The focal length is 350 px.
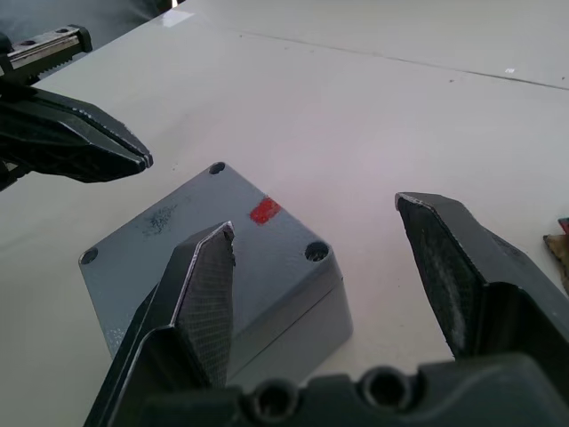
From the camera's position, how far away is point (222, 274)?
9.8 cm

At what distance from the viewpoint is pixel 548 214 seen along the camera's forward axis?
0.166 meters

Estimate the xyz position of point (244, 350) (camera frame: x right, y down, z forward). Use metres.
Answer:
(-0.012, 0.041, 0.103)

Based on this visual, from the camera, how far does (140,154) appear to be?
0.427 ft

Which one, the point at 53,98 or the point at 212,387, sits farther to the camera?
the point at 53,98

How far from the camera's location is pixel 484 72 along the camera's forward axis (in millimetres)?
262

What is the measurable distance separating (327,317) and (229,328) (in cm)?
4.4

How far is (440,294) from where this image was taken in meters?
0.076

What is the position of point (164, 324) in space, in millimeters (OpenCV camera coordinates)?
(-21, 20, 61)

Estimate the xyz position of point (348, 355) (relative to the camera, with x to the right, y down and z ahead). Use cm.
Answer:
(2.6, 6.0, 14.5)

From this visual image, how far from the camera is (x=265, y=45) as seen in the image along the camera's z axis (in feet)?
1.283

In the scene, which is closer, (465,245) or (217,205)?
(465,245)

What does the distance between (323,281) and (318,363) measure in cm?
4.9

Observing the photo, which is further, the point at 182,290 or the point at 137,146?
the point at 137,146

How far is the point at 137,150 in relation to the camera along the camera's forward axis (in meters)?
0.129

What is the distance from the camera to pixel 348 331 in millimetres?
143

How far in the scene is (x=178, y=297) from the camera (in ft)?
0.216

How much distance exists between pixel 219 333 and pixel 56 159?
0.097m

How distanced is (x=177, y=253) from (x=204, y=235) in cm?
1.5

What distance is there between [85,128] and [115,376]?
10.0cm
